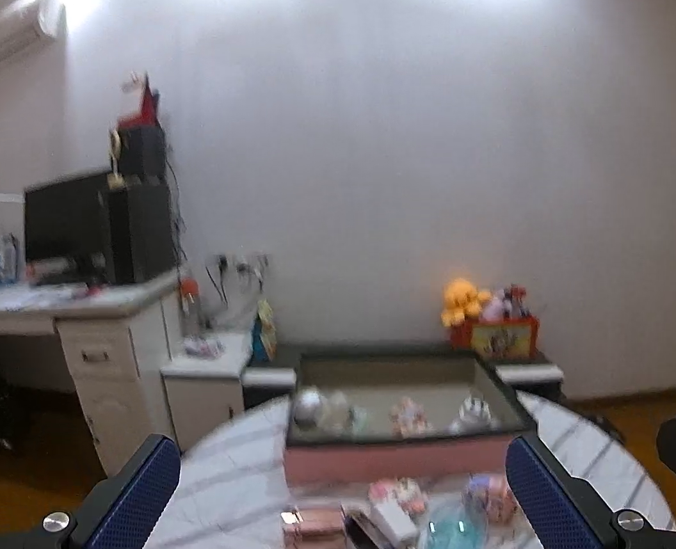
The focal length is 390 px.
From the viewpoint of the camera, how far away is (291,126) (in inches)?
56.21

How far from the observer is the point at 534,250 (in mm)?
1486

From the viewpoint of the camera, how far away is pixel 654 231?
56.95 inches

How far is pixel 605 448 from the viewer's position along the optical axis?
36.6cm

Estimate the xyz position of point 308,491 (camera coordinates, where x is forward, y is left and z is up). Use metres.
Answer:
(0.343, 0.029, -0.211)

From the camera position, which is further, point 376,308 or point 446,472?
point 376,308

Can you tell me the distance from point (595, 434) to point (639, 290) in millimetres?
1573

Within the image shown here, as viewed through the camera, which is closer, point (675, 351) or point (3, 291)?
point (3, 291)

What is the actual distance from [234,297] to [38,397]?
1435 mm

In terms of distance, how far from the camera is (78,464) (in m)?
1.22

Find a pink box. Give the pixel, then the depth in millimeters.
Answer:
[349, 466], 354 millimeters

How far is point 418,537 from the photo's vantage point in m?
0.25

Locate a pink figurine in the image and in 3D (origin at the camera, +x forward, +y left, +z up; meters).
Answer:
[490, 494], at (0.284, -0.133, -0.187)

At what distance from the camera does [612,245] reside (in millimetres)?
1468

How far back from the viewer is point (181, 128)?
4.695 ft

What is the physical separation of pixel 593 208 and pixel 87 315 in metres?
1.96

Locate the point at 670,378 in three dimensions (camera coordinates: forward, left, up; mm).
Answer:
(1576, -1883, -511)

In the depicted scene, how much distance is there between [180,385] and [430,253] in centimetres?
103.5

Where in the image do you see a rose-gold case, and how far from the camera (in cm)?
[313, 533], 25.4 cm

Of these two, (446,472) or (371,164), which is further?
(371,164)

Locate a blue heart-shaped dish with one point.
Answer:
(451, 542)
